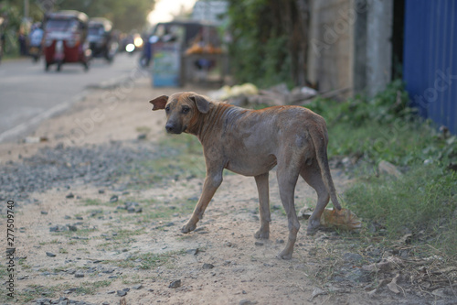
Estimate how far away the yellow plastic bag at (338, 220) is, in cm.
458.2
